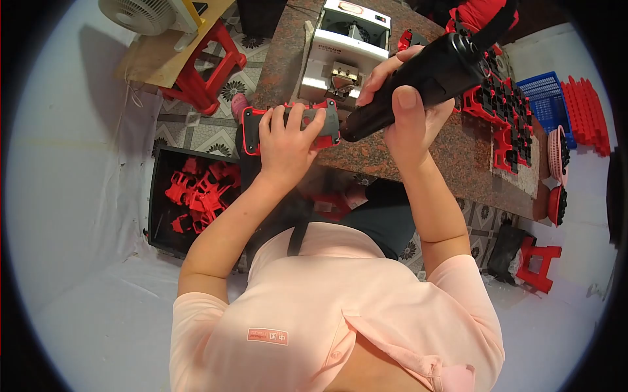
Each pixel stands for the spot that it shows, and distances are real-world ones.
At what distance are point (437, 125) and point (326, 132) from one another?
0.197 metres

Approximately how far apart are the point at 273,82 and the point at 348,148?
8.39 inches

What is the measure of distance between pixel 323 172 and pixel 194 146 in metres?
0.750

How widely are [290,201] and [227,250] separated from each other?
0.247m

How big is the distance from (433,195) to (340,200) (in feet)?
2.313

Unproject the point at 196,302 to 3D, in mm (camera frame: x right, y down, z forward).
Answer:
(-155, 138, 200)

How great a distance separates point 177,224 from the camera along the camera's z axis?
0.808 m

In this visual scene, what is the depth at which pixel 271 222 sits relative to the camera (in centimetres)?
45.8

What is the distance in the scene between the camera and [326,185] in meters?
1.093

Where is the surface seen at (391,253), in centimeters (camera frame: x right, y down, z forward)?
(20.7, 15.6, 50.8)

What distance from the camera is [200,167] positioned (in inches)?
34.44

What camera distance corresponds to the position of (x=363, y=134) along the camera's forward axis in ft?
0.751

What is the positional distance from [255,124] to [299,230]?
222mm

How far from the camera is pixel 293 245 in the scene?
36.6 centimetres

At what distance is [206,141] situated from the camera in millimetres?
985

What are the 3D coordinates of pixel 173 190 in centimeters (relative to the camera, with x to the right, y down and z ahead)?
(-66.8, -2.6, 77.1)

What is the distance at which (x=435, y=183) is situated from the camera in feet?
0.701

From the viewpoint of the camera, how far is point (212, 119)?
38.86 inches
